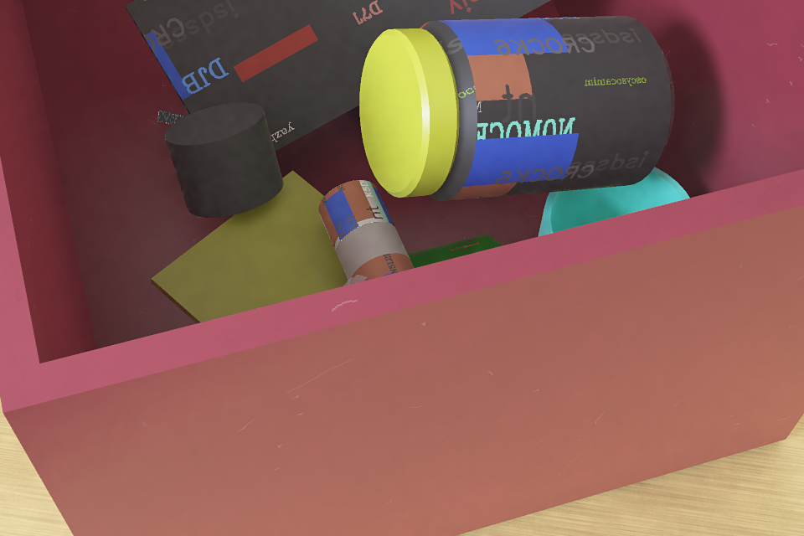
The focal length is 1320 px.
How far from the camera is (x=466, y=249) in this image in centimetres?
56.5

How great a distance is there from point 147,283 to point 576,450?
0.225 m

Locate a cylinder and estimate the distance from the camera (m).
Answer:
(224, 159), 0.533 m

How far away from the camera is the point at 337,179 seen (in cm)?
66.0

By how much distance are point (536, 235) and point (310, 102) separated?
128 millimetres

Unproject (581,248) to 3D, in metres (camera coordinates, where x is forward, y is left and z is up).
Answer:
(0.388, -0.053, 0.006)

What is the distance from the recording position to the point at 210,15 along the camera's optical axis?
0.600 m

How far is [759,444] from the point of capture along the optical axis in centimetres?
59.2

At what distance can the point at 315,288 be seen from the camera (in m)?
0.536

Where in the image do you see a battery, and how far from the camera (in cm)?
[363, 231], 52.3 cm

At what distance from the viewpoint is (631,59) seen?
51.4 cm

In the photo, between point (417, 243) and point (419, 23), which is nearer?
point (419, 23)

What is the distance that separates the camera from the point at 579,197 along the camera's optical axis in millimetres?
593

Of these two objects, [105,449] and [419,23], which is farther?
[419,23]

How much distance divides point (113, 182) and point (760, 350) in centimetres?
32.9

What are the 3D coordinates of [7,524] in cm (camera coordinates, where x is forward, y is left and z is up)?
(57.2, 17.1, -11.1)

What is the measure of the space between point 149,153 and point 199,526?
25.1 cm

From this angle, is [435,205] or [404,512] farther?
[435,205]

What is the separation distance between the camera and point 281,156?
0.666 metres
